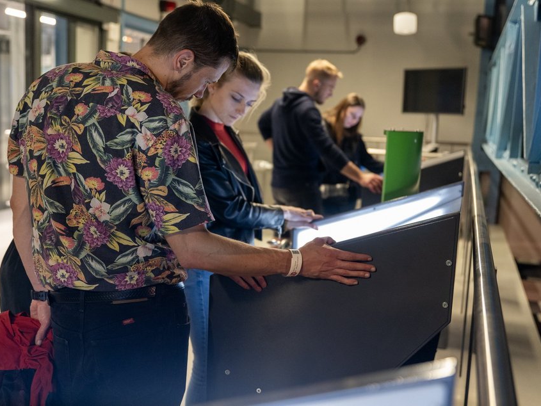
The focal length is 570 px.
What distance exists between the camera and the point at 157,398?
4.21ft

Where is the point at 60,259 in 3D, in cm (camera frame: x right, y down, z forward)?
(-44, 12, 119)

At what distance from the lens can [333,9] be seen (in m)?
8.75

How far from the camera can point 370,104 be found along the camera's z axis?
8.60 m

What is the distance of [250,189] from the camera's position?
1836 millimetres

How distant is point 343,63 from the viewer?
28.6 ft

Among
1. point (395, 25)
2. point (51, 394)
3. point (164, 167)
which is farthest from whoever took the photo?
point (395, 25)

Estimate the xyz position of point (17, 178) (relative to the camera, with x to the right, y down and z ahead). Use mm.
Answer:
(-587, -57, 1328)

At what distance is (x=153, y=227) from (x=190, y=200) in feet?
0.44

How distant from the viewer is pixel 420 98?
7.79m

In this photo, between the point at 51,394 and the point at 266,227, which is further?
the point at 266,227

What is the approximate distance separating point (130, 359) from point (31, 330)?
32cm

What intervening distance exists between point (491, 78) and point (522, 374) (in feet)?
16.6

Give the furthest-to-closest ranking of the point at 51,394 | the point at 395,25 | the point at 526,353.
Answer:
the point at 395,25 > the point at 526,353 > the point at 51,394

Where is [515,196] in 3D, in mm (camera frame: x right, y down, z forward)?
(2504, -69, 5847)

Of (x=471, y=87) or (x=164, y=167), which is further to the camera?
(x=471, y=87)

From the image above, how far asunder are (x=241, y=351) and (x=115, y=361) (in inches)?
10.8

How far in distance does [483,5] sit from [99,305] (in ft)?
26.4

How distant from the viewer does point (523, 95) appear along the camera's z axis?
213 cm

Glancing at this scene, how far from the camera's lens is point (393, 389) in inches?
22.9

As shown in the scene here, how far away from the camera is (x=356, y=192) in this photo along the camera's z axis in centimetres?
373

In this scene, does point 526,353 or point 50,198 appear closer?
point 50,198

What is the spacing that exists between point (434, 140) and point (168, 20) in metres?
7.18
